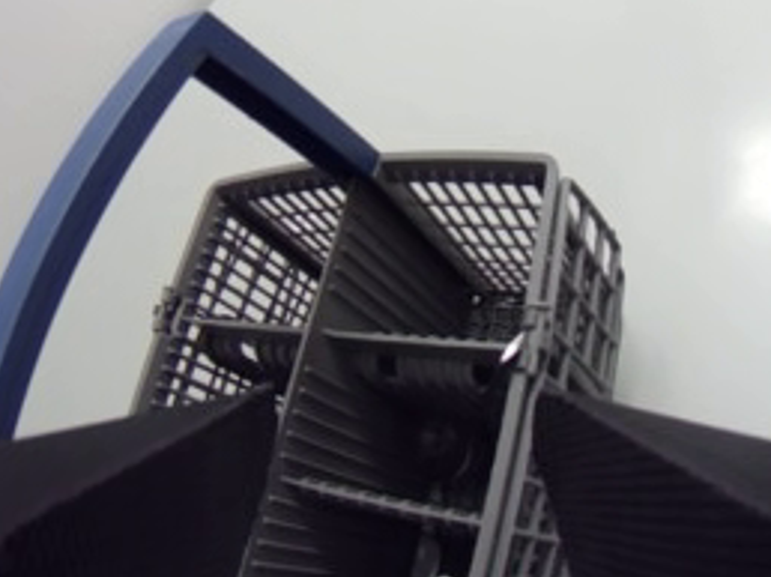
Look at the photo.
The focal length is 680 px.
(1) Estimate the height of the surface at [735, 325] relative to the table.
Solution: About 0.0 cm.
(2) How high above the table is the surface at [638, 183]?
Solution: About 0.0 cm.
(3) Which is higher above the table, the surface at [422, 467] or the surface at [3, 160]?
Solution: The surface at [3, 160].
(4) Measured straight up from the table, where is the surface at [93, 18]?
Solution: About 8.4 cm.
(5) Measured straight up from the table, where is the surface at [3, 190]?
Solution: About 6.8 cm.
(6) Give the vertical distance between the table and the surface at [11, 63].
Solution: About 12.5 cm.
